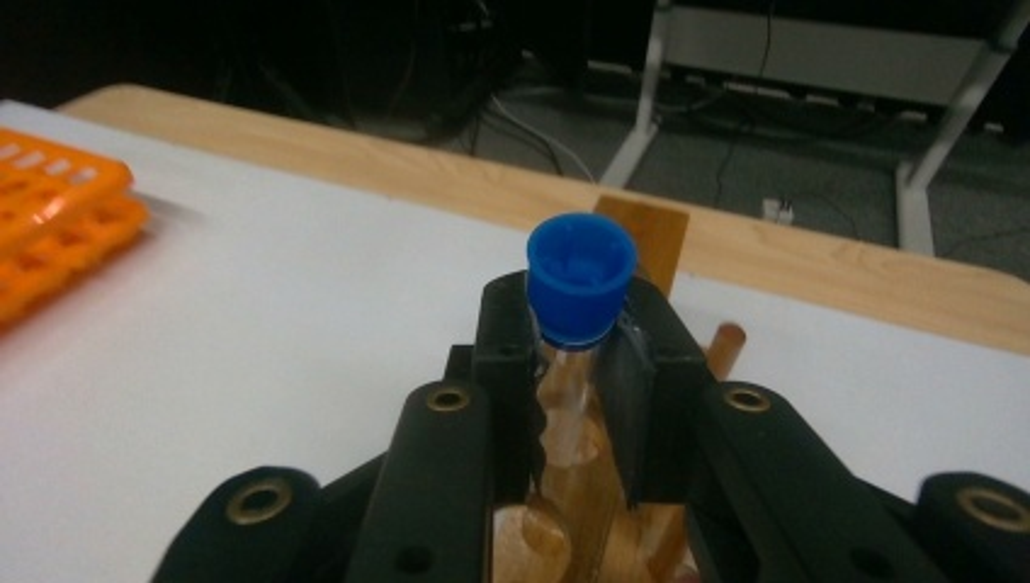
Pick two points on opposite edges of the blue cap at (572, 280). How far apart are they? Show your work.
Real size ≈ 1.4 cm
Edge pixels: (528, 278), (628, 283)
Size in pixels = sqrt((628 - 528)^2 + (283 - 278)^2) = 100 px
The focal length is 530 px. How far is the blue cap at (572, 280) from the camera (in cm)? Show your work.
Distance = focal length * real size / size in pixels = 530 * 1.4 / 100 = 7.4 cm
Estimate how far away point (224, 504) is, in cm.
5.7
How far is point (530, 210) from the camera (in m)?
0.38
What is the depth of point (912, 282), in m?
0.32
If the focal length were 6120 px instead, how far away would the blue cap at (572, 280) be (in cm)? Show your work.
Distance = focal length * real size / size in pixels = 6120 * 1.4 / 100 = 85.7 cm
